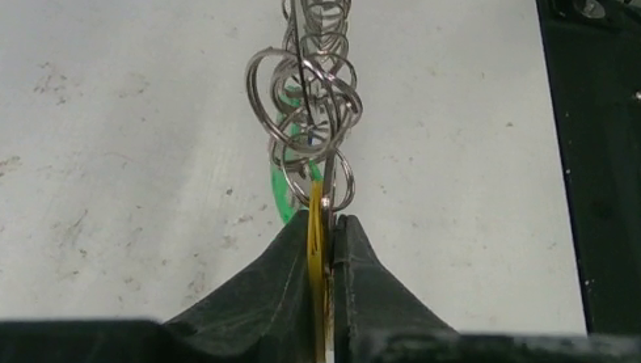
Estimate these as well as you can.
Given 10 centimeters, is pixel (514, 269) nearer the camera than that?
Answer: No.
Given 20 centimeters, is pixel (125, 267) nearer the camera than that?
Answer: No.
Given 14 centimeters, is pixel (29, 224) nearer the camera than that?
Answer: No.
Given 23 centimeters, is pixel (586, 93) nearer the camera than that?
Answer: No.
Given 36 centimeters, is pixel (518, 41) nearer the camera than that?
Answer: No.
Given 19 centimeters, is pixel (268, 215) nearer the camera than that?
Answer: No.
